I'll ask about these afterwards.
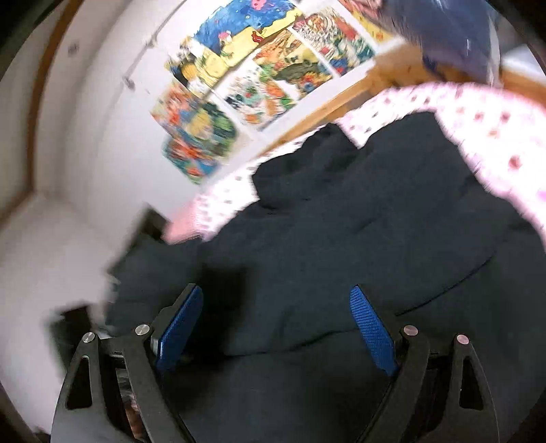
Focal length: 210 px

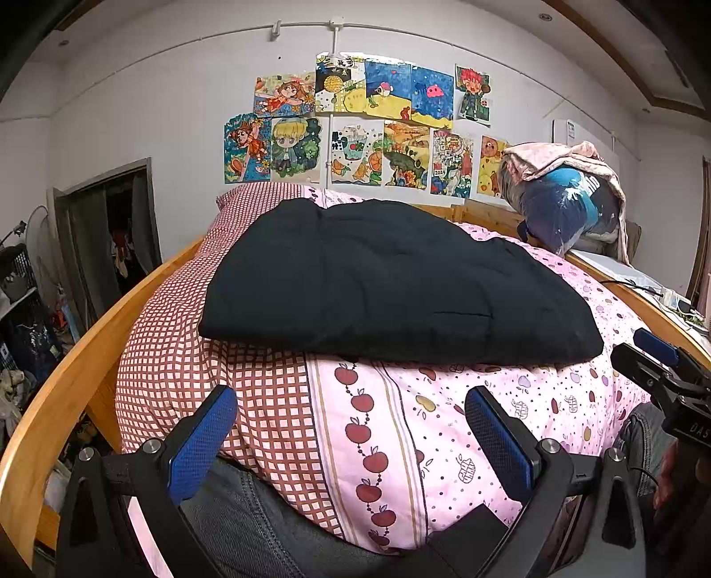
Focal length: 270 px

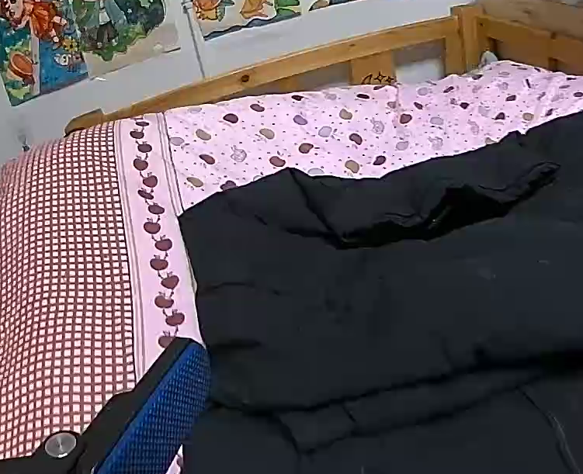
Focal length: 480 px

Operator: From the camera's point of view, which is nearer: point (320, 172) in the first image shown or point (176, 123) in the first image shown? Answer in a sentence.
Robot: Point (320, 172) in the first image shown is nearer the lens.
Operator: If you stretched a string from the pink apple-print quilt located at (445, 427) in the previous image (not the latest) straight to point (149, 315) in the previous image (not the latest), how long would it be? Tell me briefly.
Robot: About 333 millimetres.
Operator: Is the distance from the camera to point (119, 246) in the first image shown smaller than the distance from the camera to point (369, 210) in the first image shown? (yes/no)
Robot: No.
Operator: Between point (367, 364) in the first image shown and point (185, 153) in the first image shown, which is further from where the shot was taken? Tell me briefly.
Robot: Farther: point (185, 153) in the first image shown
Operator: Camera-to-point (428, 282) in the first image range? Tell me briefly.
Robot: Somewhere near 128 millimetres.
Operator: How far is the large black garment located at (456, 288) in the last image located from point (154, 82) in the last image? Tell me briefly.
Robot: They're about 1028 millimetres apart.
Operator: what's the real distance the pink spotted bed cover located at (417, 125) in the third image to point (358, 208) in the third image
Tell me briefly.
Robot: Roughly 235 millimetres in a straight line.
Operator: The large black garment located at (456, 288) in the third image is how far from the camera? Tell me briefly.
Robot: Estimated at 293 millimetres.
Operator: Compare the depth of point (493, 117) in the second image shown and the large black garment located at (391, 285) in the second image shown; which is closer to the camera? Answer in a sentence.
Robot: The closer one is the large black garment located at (391, 285) in the second image shown.
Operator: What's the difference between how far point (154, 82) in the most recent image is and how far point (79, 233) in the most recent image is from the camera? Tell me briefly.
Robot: Approximately 635 millimetres.
